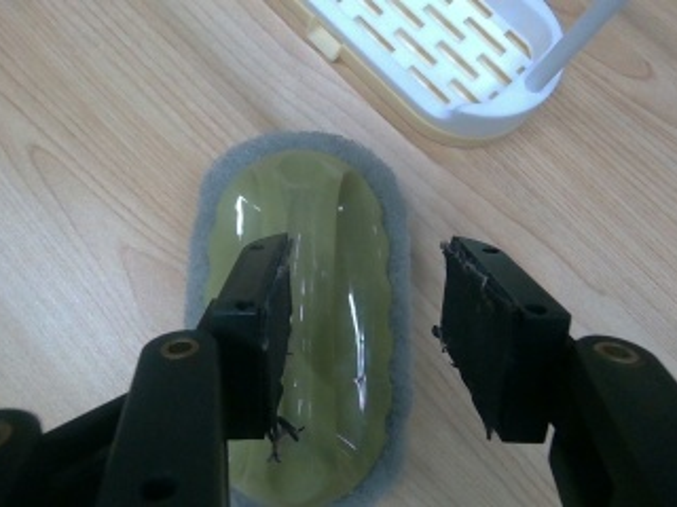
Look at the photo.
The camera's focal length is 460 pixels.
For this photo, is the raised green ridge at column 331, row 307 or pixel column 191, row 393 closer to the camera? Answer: pixel column 191, row 393
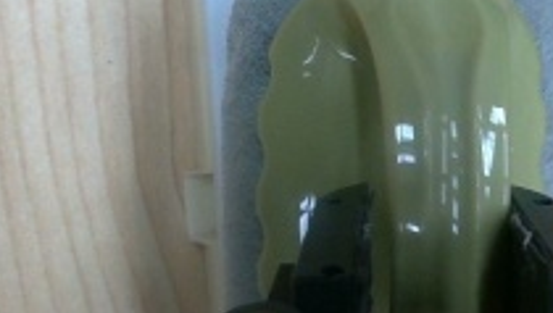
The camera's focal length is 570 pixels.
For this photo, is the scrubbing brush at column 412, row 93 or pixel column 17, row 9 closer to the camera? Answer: scrubbing brush at column 412, row 93
